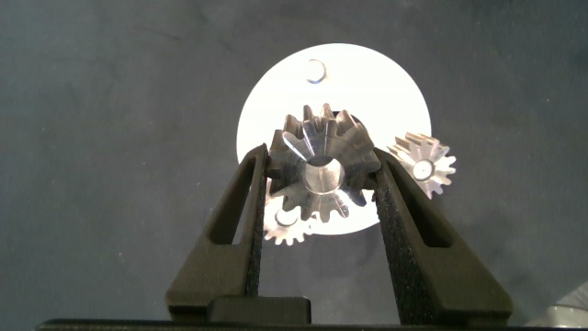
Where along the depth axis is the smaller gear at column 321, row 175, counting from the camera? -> 111 mm.
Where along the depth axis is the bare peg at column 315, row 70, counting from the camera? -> 199 mm.
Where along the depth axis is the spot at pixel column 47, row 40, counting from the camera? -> 194 mm.
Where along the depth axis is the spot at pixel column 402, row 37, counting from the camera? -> 202 mm.
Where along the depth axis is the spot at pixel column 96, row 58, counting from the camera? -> 197 mm.
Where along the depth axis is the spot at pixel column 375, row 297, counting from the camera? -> 254 mm.
